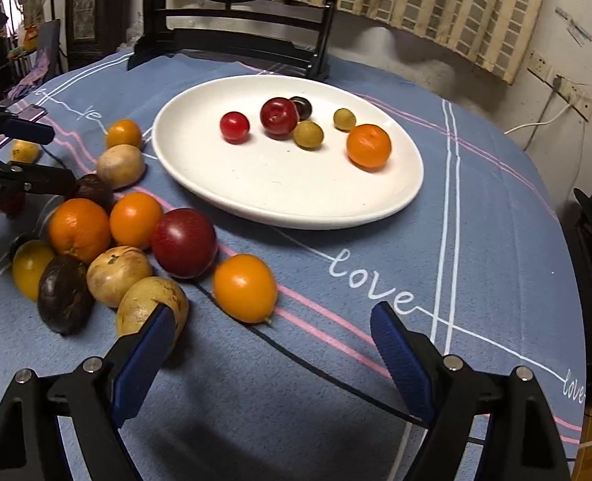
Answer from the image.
(1) How far from the camera would you say the spot at [411, 42] is?
Solution: 73.8 centimetres
(2) How far from the camera would you say the spot at [311, 390] is?
Solution: 13.5 centimetres
(3) How far from the camera would you say the spot at [348, 376] is?
Solution: 14.1 centimetres
(4) How far from the camera would you say the spot at [476, 66] is?
Solution: 67.9 centimetres
(5) How far from the camera would you say the spot at [74, 266] is?
Solution: 12.3 centimetres
(6) How far from the camera would you say the spot at [350, 18] is?
Solution: 75.9 centimetres
(7) What's the depth of the spot at [207, 209] in this frame?
Solution: 20.3 centimetres
